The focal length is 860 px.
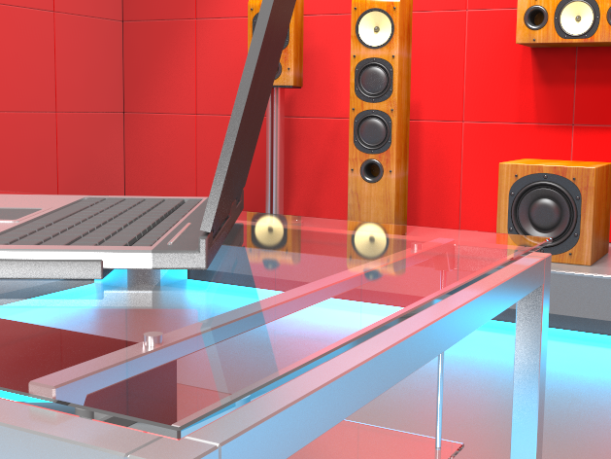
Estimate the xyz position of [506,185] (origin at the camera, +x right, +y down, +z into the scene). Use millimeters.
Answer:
(756, -166, 3197)

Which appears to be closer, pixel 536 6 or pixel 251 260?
pixel 251 260

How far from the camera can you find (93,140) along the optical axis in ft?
15.4

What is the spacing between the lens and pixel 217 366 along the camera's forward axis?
39 centimetres

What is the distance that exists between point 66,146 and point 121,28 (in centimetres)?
76

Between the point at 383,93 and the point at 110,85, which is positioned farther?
the point at 110,85

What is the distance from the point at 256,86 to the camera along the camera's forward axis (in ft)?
2.07

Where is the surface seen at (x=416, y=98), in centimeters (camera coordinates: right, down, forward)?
(52, -61, 399)

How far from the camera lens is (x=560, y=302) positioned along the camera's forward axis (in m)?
2.97

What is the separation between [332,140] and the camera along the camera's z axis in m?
4.24

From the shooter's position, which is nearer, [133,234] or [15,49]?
[133,234]

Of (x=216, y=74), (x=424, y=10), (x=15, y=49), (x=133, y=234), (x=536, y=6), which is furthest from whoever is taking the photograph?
(x=216, y=74)

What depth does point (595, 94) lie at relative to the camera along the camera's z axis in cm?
358

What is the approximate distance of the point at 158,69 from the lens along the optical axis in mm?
4718

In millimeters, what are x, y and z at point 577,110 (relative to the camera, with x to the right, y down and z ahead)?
(1167, -511, 3627)

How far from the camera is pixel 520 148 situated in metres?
3.77

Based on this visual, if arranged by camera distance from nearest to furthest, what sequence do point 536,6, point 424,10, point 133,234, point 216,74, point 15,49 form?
point 133,234
point 536,6
point 424,10
point 15,49
point 216,74

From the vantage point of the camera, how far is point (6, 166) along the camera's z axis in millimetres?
4208

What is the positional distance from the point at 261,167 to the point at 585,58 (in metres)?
1.71

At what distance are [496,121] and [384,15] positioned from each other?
0.76m

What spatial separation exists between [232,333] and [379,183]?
3.12 metres

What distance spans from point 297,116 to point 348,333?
3920 mm

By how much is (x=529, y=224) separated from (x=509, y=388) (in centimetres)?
88
